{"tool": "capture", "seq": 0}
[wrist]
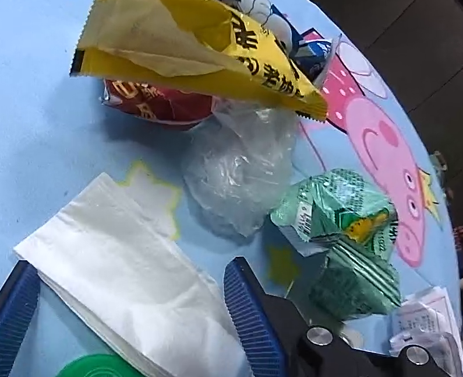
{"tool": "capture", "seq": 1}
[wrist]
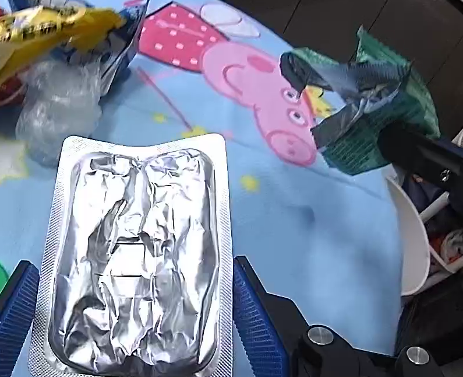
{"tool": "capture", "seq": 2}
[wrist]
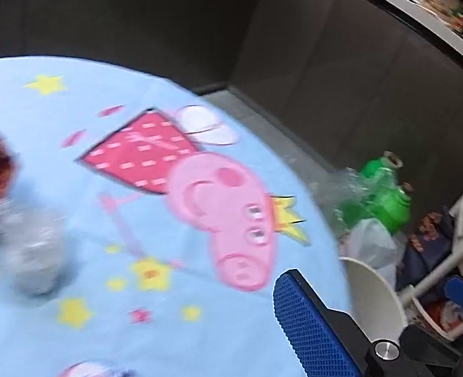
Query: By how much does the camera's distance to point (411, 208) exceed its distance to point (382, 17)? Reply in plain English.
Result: Measured from the camera, point (411, 208) sits behind point (382, 17) by 0.20 m.
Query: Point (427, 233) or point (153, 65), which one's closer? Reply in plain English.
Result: Depth-wise, of point (153, 65) and point (427, 233), the nearer is point (427, 233).
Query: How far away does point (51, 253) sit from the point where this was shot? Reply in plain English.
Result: Point (51, 253) sits 0.21 m from the camera.
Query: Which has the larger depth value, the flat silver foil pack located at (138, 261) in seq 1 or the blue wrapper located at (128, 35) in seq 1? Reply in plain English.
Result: As for the flat silver foil pack located at (138, 261) in seq 1 and the blue wrapper located at (128, 35) in seq 1, the farther away is the blue wrapper.
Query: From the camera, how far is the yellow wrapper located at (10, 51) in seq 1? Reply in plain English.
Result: The yellow wrapper located at (10, 51) in seq 1 has a depth from the camera of 0.15 m.
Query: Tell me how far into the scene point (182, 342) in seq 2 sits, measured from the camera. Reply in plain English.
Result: The range from the camera to point (182, 342) in seq 2 is 0.23 m.
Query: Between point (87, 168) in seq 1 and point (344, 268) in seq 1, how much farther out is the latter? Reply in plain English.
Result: Seen from the camera, point (344, 268) in seq 1 lies further off than point (87, 168) in seq 1 by about 0.11 m.
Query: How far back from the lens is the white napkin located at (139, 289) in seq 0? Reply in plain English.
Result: The distance between the lens and the white napkin located at (139, 289) in seq 0 is 0.13 m.
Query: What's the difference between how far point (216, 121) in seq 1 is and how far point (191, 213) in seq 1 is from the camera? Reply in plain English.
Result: Point (216, 121) in seq 1 sits deeper in the scene than point (191, 213) in seq 1, by 0.15 m.
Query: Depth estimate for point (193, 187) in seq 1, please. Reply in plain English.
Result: The depth of point (193, 187) in seq 1 is 0.13 m.
